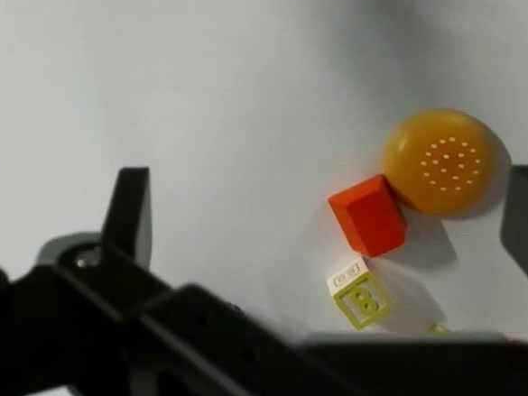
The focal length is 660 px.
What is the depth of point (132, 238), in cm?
12.6
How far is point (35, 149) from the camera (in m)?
0.469
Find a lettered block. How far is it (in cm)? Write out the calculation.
Location: (360, 296)
Edges: (341, 269), (377, 319)
Apparent span = sqrt((377 - 341)^2 + (319 - 269)^2) = 62 px
Real span ≈ 3.9 cm
Depth = focal length * real span / apparent span = 660 * 3.9 / 62 = 41.5 cm
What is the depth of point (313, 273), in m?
0.460
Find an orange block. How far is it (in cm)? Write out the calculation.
Location: (368, 215)
Edges: (354, 185), (385, 252)
Apparent span = sqrt((385 - 354)^2 + (252 - 185)^2) = 74 px
Real span ≈ 4.7 cm
Depth = focal length * real span / apparent span = 660 * 4.7 / 74 = 41.9 cm
